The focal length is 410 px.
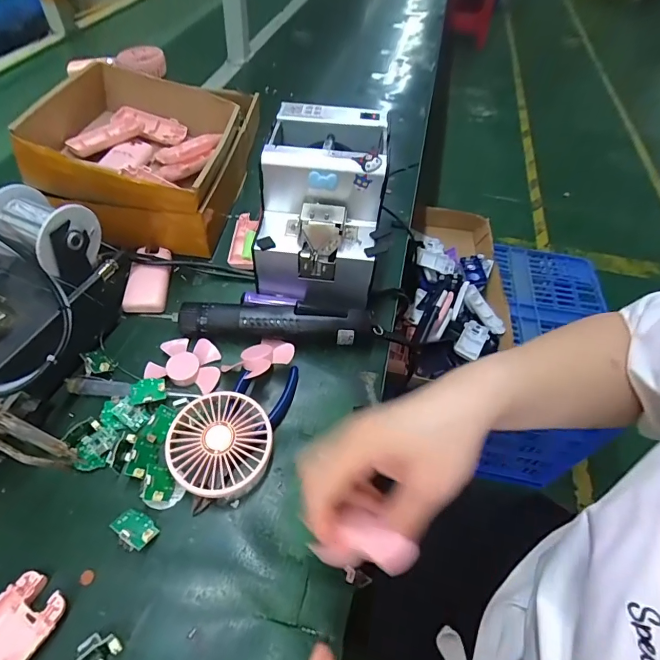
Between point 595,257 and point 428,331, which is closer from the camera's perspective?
point 428,331

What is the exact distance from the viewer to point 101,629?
28.1 cm

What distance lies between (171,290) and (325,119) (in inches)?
10.06

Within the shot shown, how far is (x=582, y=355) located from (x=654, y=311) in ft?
0.230

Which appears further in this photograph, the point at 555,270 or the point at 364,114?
the point at 555,270

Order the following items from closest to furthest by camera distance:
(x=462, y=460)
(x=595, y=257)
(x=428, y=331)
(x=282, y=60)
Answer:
(x=462, y=460) < (x=428, y=331) < (x=282, y=60) < (x=595, y=257)

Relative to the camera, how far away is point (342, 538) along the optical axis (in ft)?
0.871

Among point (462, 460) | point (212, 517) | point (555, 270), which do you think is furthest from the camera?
point (555, 270)

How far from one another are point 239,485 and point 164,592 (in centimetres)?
8.6

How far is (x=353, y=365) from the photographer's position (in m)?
0.424

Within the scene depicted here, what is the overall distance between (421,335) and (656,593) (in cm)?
60.8

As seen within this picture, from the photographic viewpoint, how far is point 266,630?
0.290 m

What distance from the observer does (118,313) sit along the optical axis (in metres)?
0.426

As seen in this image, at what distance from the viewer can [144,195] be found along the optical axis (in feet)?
1.398

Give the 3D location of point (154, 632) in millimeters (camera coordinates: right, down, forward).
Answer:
(-121, 208, 283)

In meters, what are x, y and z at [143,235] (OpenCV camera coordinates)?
(-0.226, -0.115, 0.483)

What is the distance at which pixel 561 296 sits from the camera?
99.4 centimetres

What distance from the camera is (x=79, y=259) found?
1.176ft

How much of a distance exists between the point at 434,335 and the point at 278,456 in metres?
0.515

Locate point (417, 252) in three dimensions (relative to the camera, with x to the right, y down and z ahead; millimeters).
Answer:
(198, -180, 946)

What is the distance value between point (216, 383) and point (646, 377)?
1.160 ft

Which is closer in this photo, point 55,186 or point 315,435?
point 315,435

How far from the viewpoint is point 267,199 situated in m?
0.423
